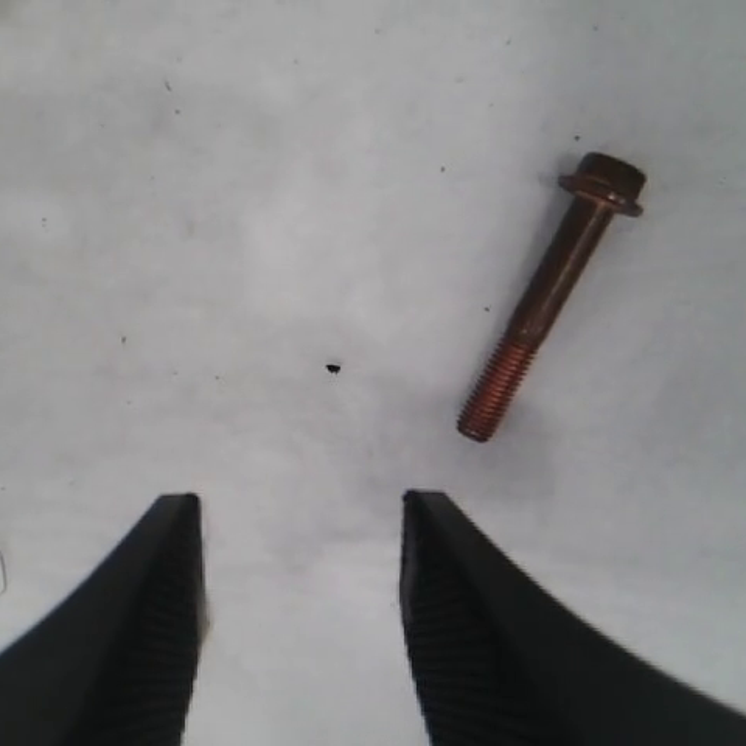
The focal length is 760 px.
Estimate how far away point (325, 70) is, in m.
0.208
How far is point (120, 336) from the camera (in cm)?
22.4
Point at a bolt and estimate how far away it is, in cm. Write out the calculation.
Pixel: (550, 297)
Opposite edges: (471, 389), (623, 161)
Apparent size = √((623 − 471)² + (389 − 161)²) = 274 px
Actual size ≈ 6.6 cm
Distance from the camera = focal length × actual size ÷ apparent size = 760 × 6.6 ÷ 274 = 18.3 cm
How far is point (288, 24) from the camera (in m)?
0.210
